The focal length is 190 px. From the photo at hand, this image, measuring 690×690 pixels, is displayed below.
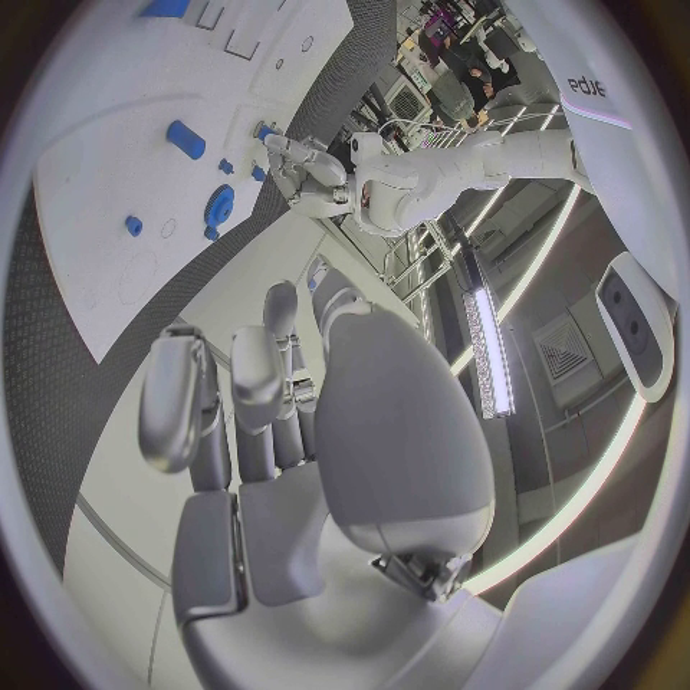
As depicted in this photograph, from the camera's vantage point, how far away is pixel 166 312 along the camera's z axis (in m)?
0.278

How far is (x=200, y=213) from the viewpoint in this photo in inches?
8.73

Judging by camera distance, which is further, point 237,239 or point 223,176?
point 237,239

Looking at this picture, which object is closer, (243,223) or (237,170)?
(237,170)

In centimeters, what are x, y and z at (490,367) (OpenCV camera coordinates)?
(48.0, 5.4, 49.7)

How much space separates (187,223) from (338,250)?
1.145m

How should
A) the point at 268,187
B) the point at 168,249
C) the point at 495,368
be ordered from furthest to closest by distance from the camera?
1. the point at 495,368
2. the point at 268,187
3. the point at 168,249

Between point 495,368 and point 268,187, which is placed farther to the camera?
point 495,368

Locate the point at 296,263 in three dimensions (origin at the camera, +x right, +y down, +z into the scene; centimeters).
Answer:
(-26.6, -42.7, 120.8)

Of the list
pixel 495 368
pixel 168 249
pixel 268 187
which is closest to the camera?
pixel 168 249

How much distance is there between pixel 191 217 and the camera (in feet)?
0.682

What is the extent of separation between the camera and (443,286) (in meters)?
2.730

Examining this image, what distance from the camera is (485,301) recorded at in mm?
540

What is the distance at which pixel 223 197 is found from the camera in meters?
0.238

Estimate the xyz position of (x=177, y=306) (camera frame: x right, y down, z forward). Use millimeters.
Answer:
(-328, -64, 316)

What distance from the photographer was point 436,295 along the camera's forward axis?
282.6cm

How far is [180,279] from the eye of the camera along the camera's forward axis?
27.4 cm

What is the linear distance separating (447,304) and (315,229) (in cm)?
227.1

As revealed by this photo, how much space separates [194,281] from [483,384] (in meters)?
0.803

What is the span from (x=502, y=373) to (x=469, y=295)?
0.243 metres

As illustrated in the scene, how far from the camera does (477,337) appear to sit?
0.545 metres

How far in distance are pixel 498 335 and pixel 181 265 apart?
80.7cm

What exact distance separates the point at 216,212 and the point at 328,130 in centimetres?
42.5
